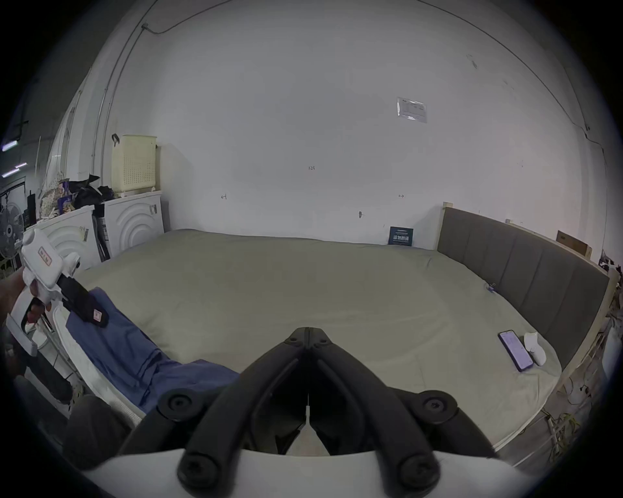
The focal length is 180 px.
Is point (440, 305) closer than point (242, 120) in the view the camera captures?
Yes

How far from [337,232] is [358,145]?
0.595 metres

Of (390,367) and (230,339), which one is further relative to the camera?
(230,339)

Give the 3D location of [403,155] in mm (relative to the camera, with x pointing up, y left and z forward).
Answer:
(616, -598, 1009)

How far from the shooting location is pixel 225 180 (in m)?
1.180

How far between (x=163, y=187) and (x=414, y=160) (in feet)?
6.634

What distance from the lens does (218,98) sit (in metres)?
0.967

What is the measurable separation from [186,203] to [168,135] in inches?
26.85

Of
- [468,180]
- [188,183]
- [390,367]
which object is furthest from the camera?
[188,183]

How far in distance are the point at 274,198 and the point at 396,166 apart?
2.740ft

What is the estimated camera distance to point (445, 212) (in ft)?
3.308

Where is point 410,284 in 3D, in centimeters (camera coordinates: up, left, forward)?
(-13.6, -38.5, 64.1)

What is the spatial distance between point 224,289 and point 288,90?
1261mm

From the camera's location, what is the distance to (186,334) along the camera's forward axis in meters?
0.353

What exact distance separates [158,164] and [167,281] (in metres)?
1.384

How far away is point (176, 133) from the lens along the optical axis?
3.525ft

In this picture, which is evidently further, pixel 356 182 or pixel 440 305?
pixel 356 182

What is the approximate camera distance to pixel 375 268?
786 mm

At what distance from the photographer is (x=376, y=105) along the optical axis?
0.915 metres

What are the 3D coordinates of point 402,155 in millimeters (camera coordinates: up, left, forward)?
(611, -591, 1012)

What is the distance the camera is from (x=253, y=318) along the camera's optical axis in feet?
1.471

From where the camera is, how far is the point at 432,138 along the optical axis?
0.935m

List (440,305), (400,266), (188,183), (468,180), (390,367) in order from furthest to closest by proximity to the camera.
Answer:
1. (188,183)
2. (468,180)
3. (400,266)
4. (440,305)
5. (390,367)
